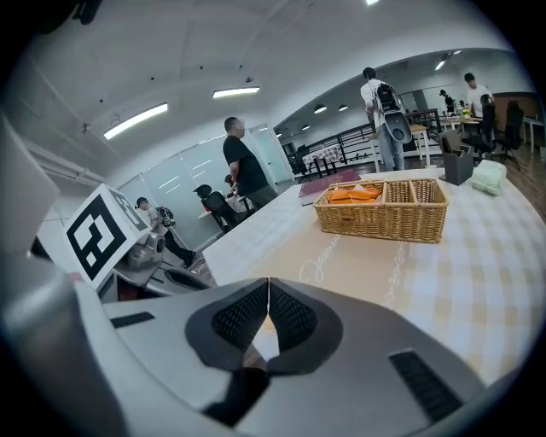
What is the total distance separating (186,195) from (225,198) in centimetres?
97.9

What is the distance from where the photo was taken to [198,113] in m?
2.63

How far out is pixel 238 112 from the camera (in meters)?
3.27

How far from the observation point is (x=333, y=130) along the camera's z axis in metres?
3.54

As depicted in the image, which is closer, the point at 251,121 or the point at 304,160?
the point at 304,160

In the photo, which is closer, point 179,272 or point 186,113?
point 179,272

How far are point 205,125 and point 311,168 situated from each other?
3.16 m

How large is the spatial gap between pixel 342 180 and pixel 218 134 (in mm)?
3831

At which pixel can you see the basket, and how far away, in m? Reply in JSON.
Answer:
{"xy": [384, 212], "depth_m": 0.211}

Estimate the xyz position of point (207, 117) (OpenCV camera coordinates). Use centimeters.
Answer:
(-180.1, -278.9, 280.1)

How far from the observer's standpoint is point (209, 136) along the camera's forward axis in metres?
2.94

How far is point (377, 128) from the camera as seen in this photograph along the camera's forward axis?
1317 millimetres

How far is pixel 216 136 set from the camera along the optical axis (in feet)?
9.99

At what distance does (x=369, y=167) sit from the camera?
2504 millimetres

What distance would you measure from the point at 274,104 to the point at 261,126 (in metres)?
0.89

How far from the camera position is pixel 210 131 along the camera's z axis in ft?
9.60

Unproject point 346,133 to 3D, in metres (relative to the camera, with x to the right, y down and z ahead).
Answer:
(2.104, -2.436, 3.022)

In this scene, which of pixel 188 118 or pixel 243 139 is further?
pixel 243 139
